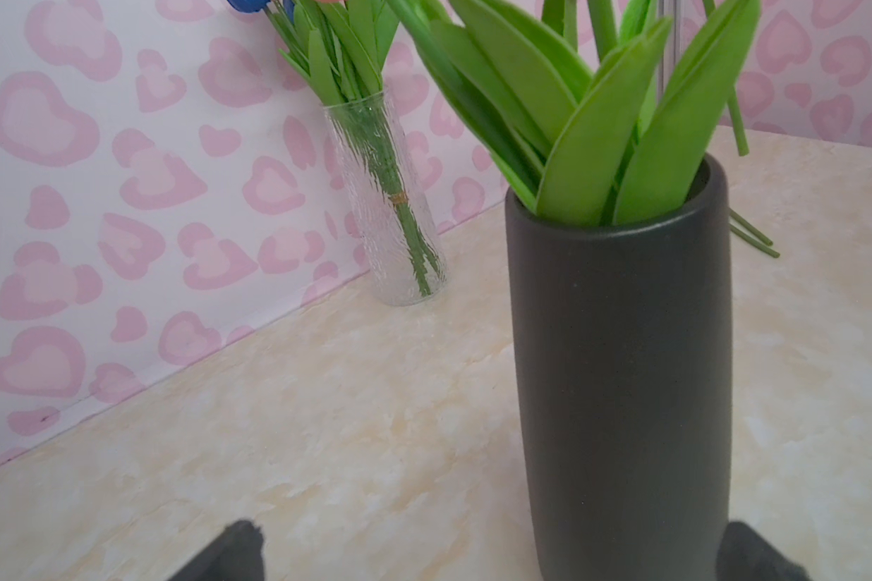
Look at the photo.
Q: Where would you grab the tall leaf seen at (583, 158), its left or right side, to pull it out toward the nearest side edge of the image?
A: Right
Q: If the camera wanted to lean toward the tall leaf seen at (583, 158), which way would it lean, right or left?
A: Right
